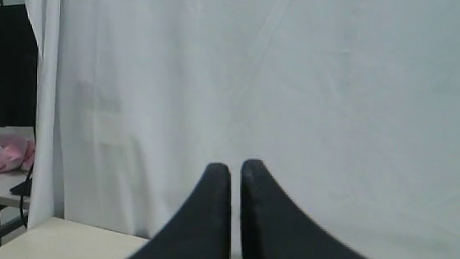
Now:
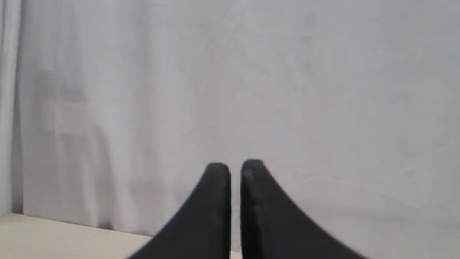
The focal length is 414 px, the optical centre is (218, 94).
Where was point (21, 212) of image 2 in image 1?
[62, 216]
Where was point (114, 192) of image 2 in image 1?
[149, 201]
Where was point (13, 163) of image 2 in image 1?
[54, 169]
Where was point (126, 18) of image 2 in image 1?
[161, 31]
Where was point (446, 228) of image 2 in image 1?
out of view
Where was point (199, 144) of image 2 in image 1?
[233, 157]
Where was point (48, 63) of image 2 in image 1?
[86, 74]
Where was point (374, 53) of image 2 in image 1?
[419, 69]
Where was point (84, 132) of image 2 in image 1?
[121, 142]
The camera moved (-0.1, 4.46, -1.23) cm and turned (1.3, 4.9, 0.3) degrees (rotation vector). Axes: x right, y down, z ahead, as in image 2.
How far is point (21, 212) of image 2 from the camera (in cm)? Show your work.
Match in image 1: (62, 216)
Lens distortion: small
Without the rotation = (62, 216) rotated by (-1.3, -4.9, -0.3) degrees = (20, 232)
Parallax in y = 232 - 212 = 20 px
Pixels from centre = 232 - 94 = 138 px
Depth = (focal length * move down - pixels from centre * move ahead) / parallax = (414 * 4.46 - 138 * (-1.23)) / 20 = (1846.44 - (-169.74)) / 20 = 2016.18 / 20 = 100.8 cm
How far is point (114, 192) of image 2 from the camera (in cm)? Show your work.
Match in image 1: (149, 201)
Lens distortion: small
Without the rotation = (149, 201) rotated by (-1.3, -4.9, -0.3) degrees = (112, 214)
Parallax in y = 214 - 192 = 22 px
Pixels from centre = 214 - 94 = 120 px
Depth = (focal length * move down - pixels from centre * move ahead) / parallax = (414 * 4.46 - 120 * (-1.23)) / 22 = (1846.44 - (-147.6)) / 22 = 1994.04 / 22 = 90.6 cm
